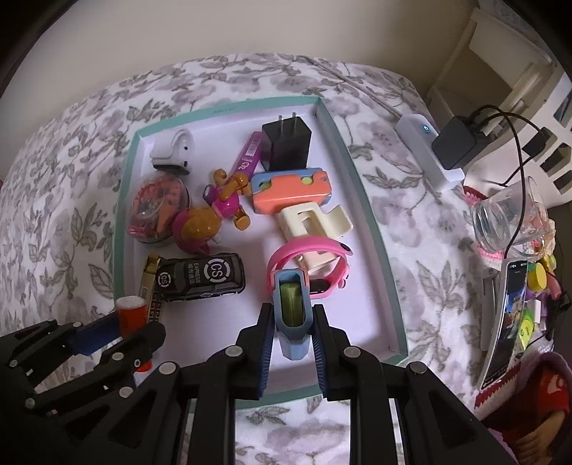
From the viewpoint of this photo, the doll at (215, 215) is sixteen centimetres away.
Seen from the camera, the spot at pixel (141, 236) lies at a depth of sixteen centimetres.
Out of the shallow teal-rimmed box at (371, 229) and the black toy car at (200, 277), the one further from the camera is the shallow teal-rimmed box.
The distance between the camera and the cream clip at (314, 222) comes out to eighteen centimetres.
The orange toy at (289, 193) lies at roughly eighteen centimetres from the camera.
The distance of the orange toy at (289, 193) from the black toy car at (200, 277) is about ten centimetres.
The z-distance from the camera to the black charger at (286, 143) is seventeen centimetres.
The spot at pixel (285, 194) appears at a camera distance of eighteen centimetres.
